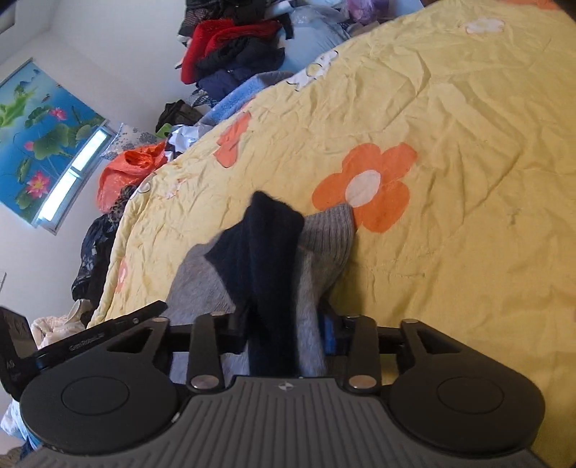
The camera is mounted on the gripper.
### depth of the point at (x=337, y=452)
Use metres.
0.04 m

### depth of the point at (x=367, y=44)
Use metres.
0.31 m

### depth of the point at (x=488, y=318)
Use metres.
0.10 m

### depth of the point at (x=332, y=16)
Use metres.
1.18 m

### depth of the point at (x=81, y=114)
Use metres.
1.76 m

